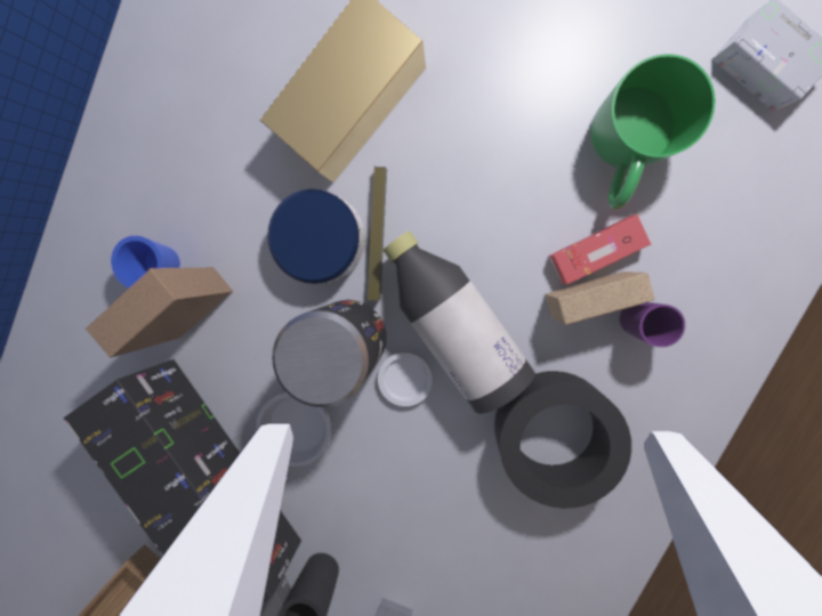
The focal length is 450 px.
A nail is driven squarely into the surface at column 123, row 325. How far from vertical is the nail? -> 0°.
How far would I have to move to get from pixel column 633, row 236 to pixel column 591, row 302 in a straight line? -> 0.076 meters.
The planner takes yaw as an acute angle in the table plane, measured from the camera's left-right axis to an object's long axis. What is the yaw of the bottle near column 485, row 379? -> 54°.
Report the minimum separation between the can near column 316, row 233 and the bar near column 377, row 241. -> 0.006 meters.
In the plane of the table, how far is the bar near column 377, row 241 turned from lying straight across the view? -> 87°.
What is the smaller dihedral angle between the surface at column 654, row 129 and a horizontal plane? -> 0°.
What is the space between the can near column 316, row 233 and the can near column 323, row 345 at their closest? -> 0.020 meters.
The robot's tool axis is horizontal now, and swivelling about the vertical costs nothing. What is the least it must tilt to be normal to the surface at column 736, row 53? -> 1°.
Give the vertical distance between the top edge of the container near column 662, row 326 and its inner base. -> 0.043 meters.
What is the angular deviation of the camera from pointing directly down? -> 8°.
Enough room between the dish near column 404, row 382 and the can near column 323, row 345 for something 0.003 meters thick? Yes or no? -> Yes.
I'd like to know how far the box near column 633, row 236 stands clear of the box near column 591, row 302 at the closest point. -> 0.005 meters.
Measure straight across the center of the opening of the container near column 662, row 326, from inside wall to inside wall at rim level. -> 0.033 meters.
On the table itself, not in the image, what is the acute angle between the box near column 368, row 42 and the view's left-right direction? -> 49°.
